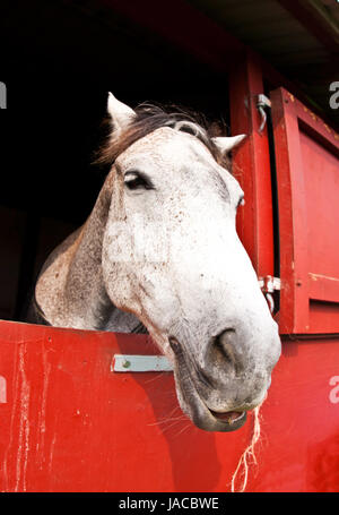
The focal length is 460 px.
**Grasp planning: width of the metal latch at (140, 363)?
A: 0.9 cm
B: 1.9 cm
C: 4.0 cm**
C

